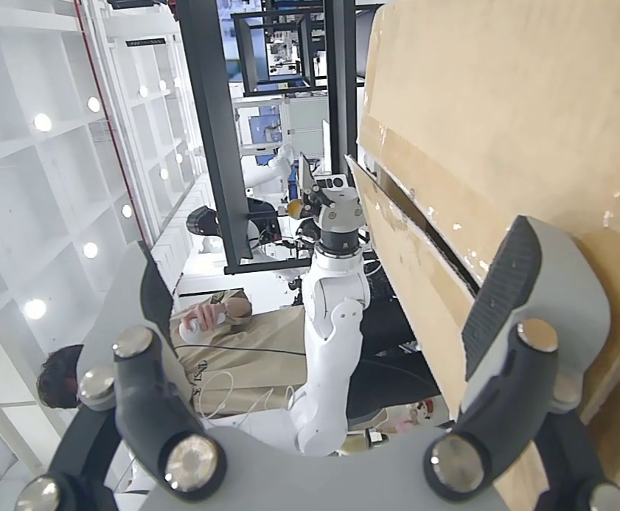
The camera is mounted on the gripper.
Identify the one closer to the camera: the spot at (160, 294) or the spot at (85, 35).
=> The spot at (160, 294), by the look of it.
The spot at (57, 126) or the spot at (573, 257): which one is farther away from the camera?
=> The spot at (57, 126) sits farther back.
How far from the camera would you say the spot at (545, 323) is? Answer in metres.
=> It's roughly 0.073 m from the lens.
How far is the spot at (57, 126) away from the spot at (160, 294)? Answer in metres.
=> approx 5.214 m
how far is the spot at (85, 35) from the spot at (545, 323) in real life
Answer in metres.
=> Looks like 5.714 m.
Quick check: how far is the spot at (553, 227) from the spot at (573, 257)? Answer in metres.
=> Somewhere around 0.011 m.
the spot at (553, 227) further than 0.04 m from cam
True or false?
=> true
